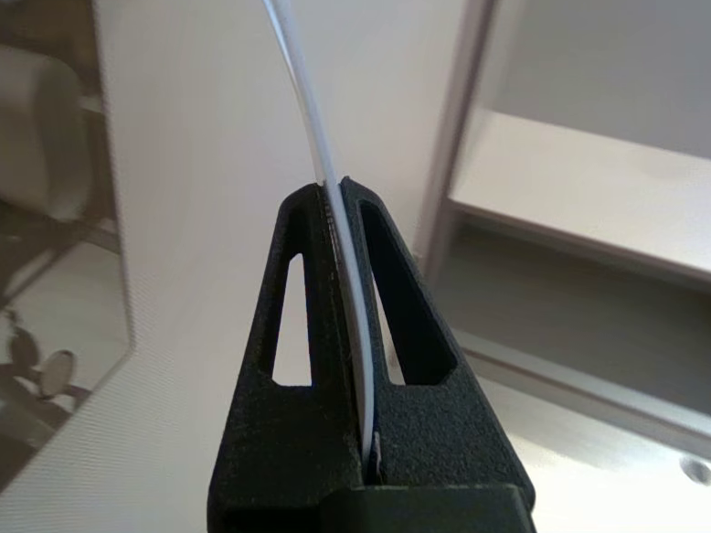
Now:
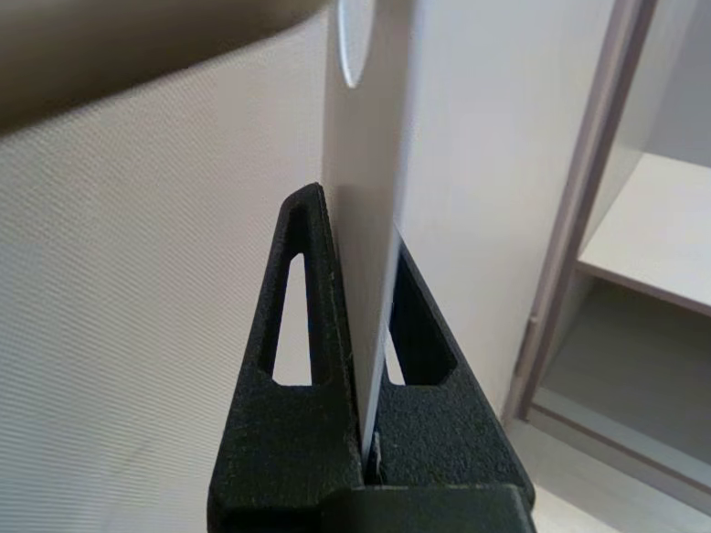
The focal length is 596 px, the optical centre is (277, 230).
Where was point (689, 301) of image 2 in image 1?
[538, 227]
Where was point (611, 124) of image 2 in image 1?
[473, 80]
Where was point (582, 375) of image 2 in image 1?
[457, 305]
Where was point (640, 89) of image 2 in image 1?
[492, 52]
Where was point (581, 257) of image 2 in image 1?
[453, 196]
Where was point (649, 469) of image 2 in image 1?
[514, 374]
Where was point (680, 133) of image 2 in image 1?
[521, 94]
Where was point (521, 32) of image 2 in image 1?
out of view
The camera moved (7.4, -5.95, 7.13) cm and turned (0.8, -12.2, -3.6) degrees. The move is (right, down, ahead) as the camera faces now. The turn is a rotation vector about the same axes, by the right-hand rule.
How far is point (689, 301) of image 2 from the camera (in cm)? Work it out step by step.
Same point in image 1: (538, 227)
Lens distortion: small
Corrected for the turn = (538, 227) rotated by (-0.8, 12.2, 3.6) degrees = (707, 258)
Parallax in y = 258 - 301 = -43 px
Pixels from centre = 258 - 230 = 28 px
Depth = (focal length × move down - pixels from centre × move ahead) / parallax = (596 × (-5.95) - 28 × 7.13) / (-43) = (-3546.2 - 199.64) / (-43) = -3745.84 / (-43) = 87.1 cm
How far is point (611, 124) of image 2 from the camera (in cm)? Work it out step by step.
Same point in image 1: (473, 80)
Lens distortion: small
Corrected for the turn = (473, 80) rotated by (-0.8, 12.2, 3.6) degrees = (636, 92)
Parallax in y = 92 - 124 = -32 px
Pixels from centre = 92 - 230 = -138 px
Depth = (focal length × move down - pixels from centre × move ahead) / parallax = (596 × (-5.95) - (-138) × 7.13) / (-32) = (-3546.2 - (-983.94)) / (-32) = -2562.26 / (-32) = 80.1 cm
